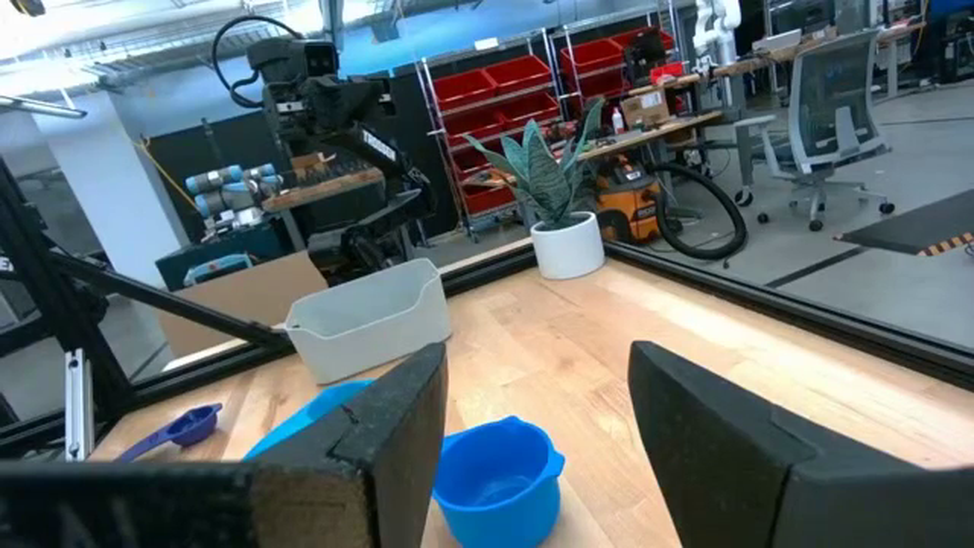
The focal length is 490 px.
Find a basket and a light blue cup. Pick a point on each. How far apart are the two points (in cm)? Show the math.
Basket: at (359, 306), depth ≈ 67.5 cm
Light blue cup: at (502, 463), depth ≈ 34.1 cm
Gap in the image plane ≈ 20.7 cm
Depth gap = 67.5 - 34.1 = 33.4 cm
Straight-line distance = √(gap in the image plane² + depth gap²) = √(20.7² + 33.4²) = 39.3 cm
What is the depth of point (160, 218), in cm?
414.3
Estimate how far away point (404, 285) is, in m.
0.682
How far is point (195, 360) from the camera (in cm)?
78.6
